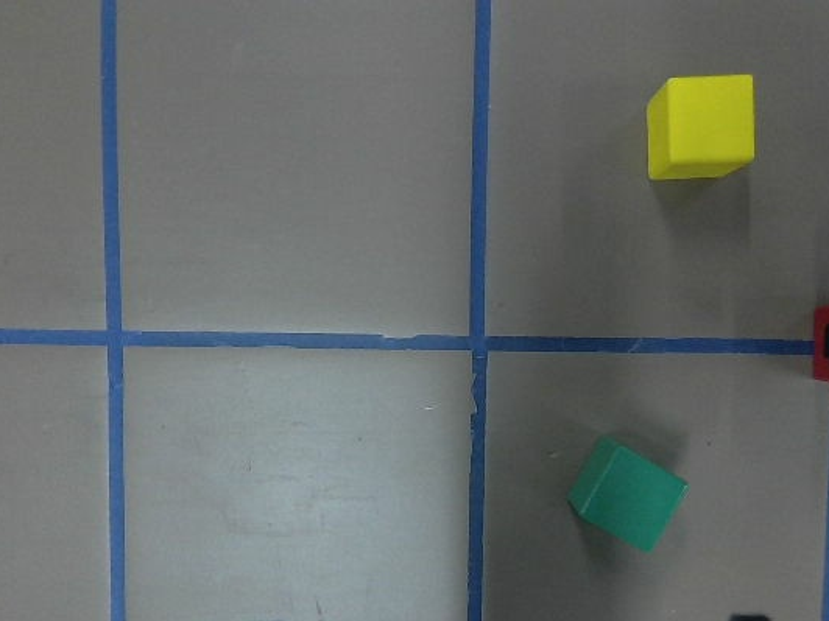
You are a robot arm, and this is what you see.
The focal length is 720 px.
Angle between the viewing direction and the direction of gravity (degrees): 3
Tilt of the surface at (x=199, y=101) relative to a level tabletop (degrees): 0
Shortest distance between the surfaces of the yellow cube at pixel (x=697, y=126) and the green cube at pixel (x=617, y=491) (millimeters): 163
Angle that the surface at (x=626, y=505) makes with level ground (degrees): 1
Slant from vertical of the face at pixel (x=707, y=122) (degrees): 89
